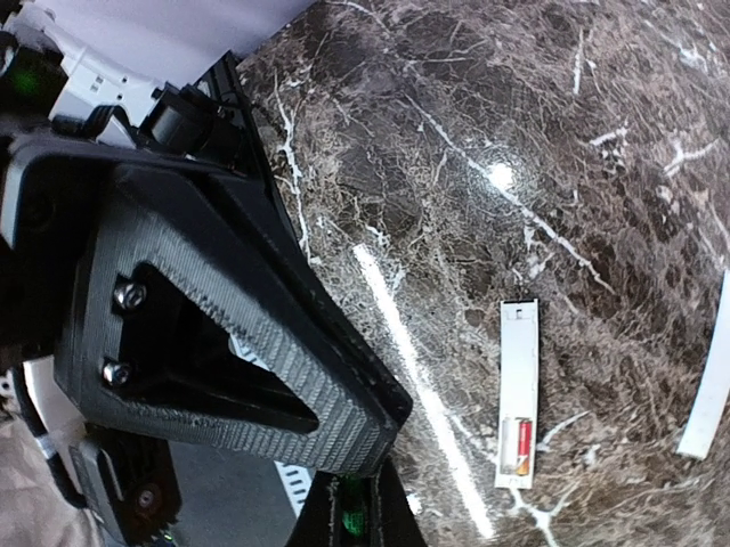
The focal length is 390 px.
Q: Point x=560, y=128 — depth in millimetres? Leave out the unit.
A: 301
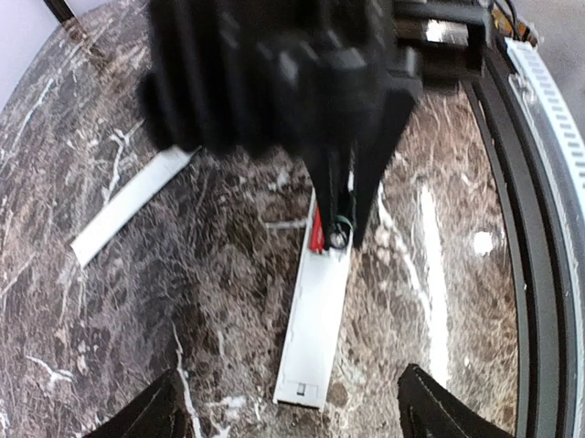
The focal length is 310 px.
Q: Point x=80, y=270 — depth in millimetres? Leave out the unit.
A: 233
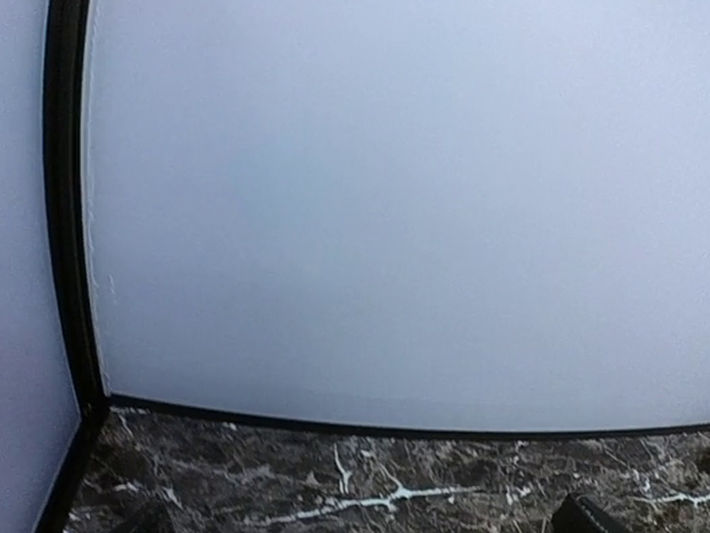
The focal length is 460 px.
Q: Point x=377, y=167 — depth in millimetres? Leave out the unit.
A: 434
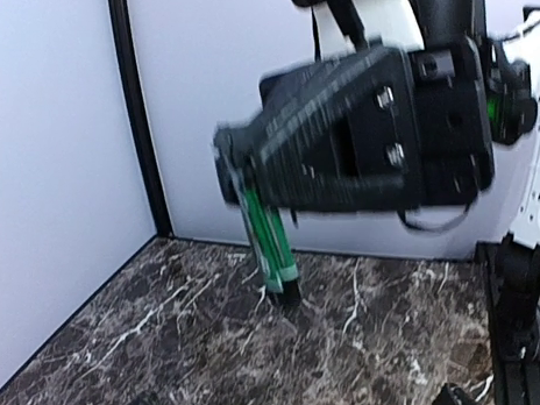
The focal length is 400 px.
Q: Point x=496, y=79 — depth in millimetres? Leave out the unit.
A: 230
